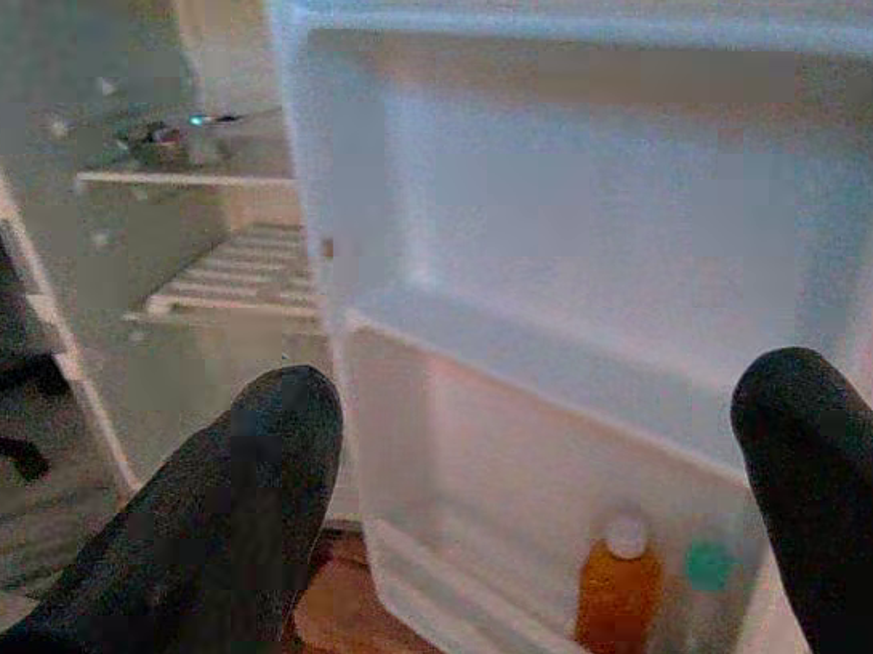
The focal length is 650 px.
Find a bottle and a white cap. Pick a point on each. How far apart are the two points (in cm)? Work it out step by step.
Bottle: at (620, 577), depth ≈ 46.8 cm
White cap: at (627, 529), depth ≈ 48.0 cm
Difference across the image ≈ 3.3 cm
Depth difference = 48.0 - 46.8 = 1.2 cm
Distance = √(difference across the image² + depth difference²) = √(3.3² + 1.2²) = 3.5 cm
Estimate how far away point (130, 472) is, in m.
0.857
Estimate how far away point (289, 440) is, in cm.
8.2
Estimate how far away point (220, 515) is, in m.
0.066
